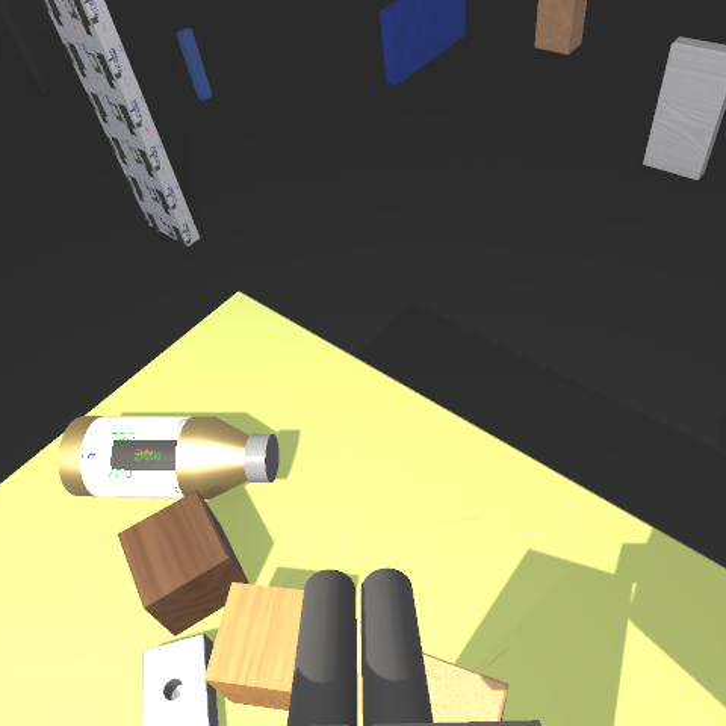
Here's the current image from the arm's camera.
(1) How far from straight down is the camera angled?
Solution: roughly 41°
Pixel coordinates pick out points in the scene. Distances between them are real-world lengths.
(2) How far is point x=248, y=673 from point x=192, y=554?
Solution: roughly 0.069 m
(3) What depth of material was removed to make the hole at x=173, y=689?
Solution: roughly 0.012 m
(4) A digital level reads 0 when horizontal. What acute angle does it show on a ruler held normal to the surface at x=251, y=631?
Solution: roughly 90°
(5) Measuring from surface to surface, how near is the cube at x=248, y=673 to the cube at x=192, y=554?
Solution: roughly 0.013 m
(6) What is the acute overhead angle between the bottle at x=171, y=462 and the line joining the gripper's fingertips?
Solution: roughly 6°
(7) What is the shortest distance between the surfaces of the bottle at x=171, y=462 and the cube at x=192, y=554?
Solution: roughly 0.010 m
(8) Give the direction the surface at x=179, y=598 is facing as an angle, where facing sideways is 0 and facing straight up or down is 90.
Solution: roughly 0°
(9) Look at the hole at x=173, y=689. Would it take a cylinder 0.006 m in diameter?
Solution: yep
